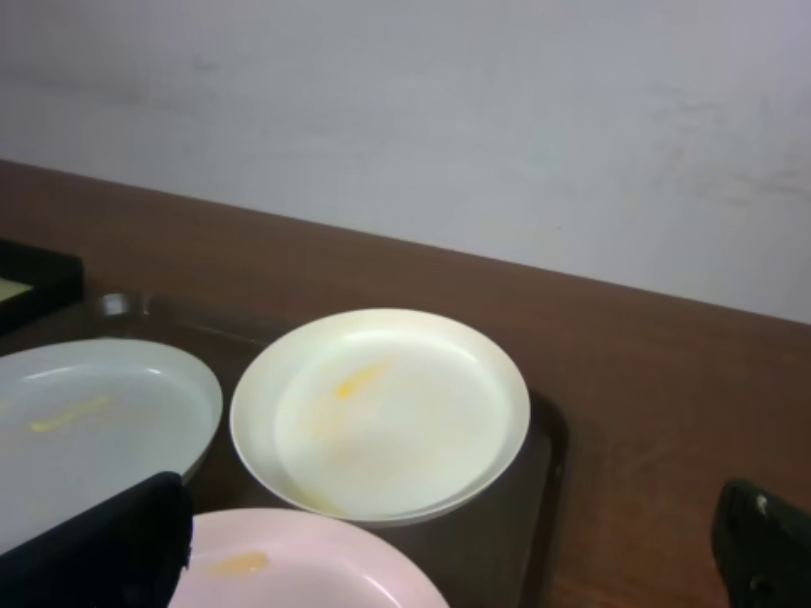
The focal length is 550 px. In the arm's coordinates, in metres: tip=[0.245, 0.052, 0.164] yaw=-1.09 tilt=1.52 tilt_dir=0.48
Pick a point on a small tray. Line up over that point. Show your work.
Small tray: at (478, 549)
Spot straight below the gripper: below the picture
Gap right in the picture ~ 0.029 m
Gap up in the picture ~ 0.131 m
Picture right, in the arm's axes = (cos(yaw), sin(yaw)) = (cos(-1.09), sin(-1.09)) = (0.462, -0.887)
Picture up, in the arm's axes = (-sin(yaw), cos(yaw)) = (0.887, 0.462)
Move = gap right * picture right + gap up * picture up = 0.029 * (0.462, -0.887) + 0.131 * (0.887, 0.462) = (0.130, 0.035) m
Target = tip + move = (0.245, 0.052) + (0.130, 0.035) = (0.375, 0.087) m
Distance to move = sqrt(0.130**2 + 0.035**2) = 0.135 m
Already lined up (within 0.02 m)? 0.135 >= 0.02, so no
